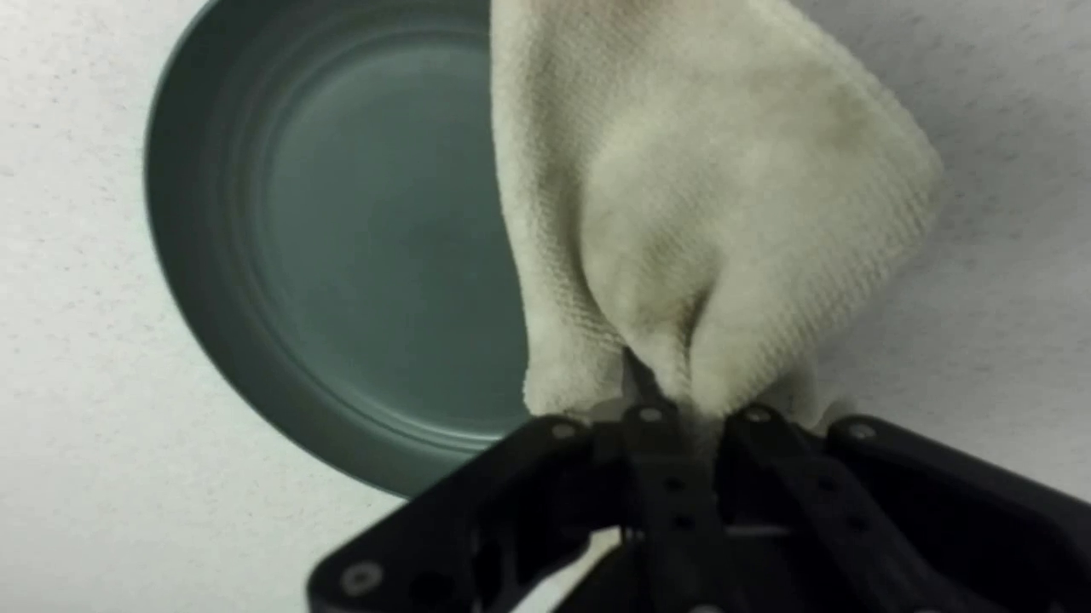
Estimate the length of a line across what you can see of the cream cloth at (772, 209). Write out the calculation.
Actual span ≈ 9.8 cm
Endpoints: (502, 209), (931, 209)
Span in pixels = 931 - 502 = 429 px
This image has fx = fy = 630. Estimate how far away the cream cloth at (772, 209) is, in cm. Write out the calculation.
Depth = focal length * actual span / span in pixels = 630 * 9.8 / 429 = 14.4 cm
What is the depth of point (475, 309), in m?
0.294
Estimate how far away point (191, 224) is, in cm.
28.0
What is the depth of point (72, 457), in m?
0.408
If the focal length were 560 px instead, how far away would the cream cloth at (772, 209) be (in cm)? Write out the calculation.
Depth = focal length * actual span / span in pixels = 560 * 9.8 / 429 = 12.8 cm
